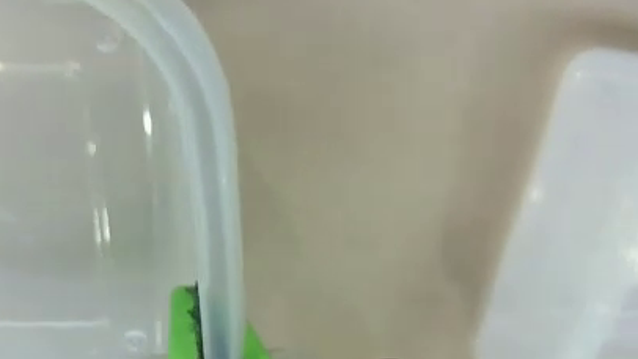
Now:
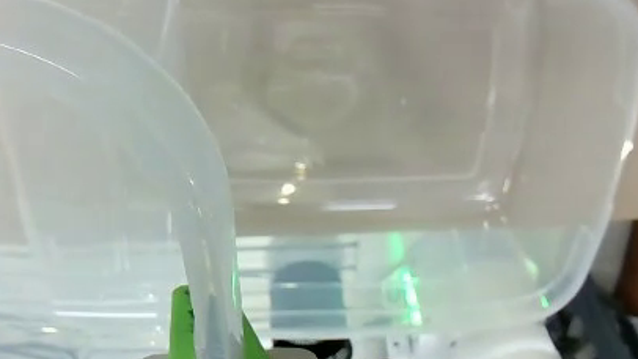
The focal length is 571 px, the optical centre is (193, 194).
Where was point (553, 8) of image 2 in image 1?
out of view
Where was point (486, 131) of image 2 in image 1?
out of view
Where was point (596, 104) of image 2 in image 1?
out of view
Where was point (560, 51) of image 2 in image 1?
out of view
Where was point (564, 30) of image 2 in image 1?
out of view
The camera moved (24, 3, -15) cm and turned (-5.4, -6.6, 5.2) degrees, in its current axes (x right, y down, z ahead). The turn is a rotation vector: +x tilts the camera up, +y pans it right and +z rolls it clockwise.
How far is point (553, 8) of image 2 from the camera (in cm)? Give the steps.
Same point in image 1: out of view, so can't triangulate
Depth by eye ≈ 29.9 cm
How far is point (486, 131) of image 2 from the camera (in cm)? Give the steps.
Same point in image 1: out of view, so can't triangulate
Depth by eye ≈ 34.8 cm
